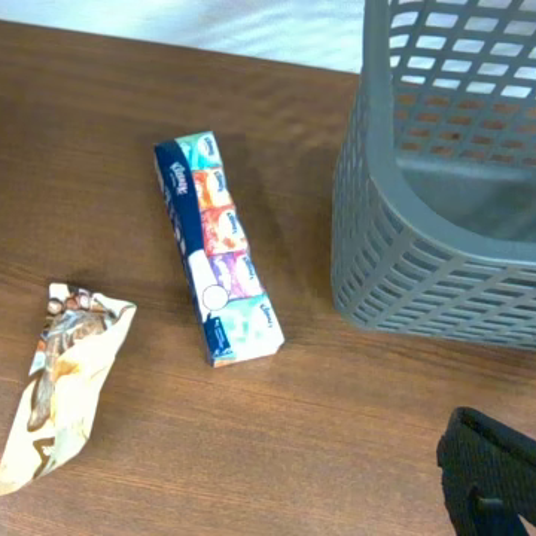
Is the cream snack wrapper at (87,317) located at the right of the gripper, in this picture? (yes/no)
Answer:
No
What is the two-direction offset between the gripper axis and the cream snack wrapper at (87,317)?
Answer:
11.2 centimeters to the left, 18.1 centimeters down
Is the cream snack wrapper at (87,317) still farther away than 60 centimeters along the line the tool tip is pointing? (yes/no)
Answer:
No
